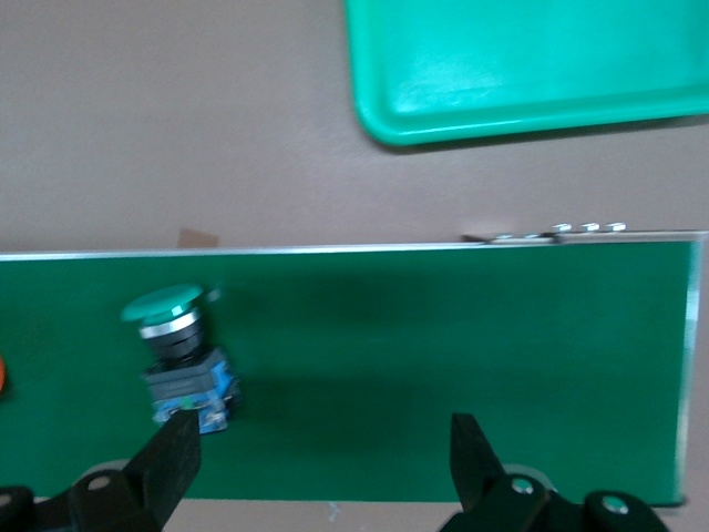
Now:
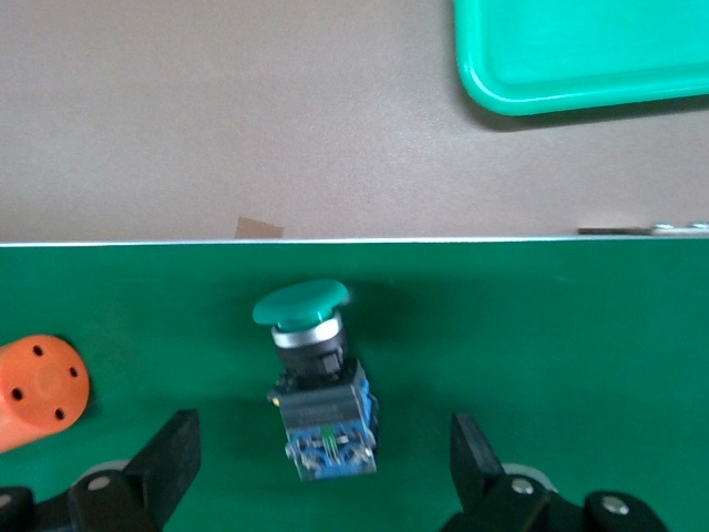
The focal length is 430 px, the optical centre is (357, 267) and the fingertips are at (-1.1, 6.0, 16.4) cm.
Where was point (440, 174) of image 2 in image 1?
[349, 190]
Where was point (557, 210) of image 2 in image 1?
[444, 219]
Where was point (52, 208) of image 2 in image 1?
[14, 222]
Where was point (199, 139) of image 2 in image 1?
[145, 160]
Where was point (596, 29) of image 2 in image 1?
[470, 72]
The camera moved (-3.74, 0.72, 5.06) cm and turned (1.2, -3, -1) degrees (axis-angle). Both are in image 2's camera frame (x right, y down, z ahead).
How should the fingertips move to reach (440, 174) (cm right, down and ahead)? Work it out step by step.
In image 1: (349, 190)
Lens distortion: small
Without the rotation = (349, 190) rotated by (-1.2, 3, 1) degrees = (373, 199)
Disparity in x = 373 − 440 = -67 px
Pixels from centre = 373 − 357 = 16 px
Depth = (focal length × move right − pixels from centre × move ahead) / disparity = (430 × (-3.74) − 16 × 5.06) / (-67) = (-1608.2 − 80.96) / (-67) = -1689.16 / (-67) = 25.2 cm
Right of the camera = (x − centre x) × depth / focal length = (440 − 357) × 25.2 / 430 = 4.9 cm
Down from the camera = (y − centre y) × depth / focal length = (174 − 267) × 25.2 / 430 = -5.5 cm
From the fingertips = (right, down, depth) − fingertips = (4.9, -5.5, 25.2) − (-1.1, 6.0, 16.4) = (6.0, -11.5, 8.8) cm
Between the fingers? no
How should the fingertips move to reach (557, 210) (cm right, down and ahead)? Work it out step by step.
In image 1: (444, 219)
Lens distortion: small
Without the rotation = (444, 219) rotated by (-1.2, 3, 1) degrees = (468, 229)
Disparity in x = 468 − 557 = -89 px
Pixels from centre = 468 − 357 = 111 px
Depth = (focal length × move right − pixels from centre × move ahead) / disparity = (430 × (-3.74) − 111 × 5.06) / (-89) = (-1608.2 − 561.66) / (-89) = -2169.86 / (-89) = 24.4 cm
Right of the camera ≈ 11.5 cm
Down from the camera ≈ -3.3 cm
From the fingertips = (right, down, depth) − fingertips = (11.5, -3.3, 24.4) − (-1.1, 6.0, 16.4) = (12.6, -9.3, 8.0) cm
Between the fingers? no
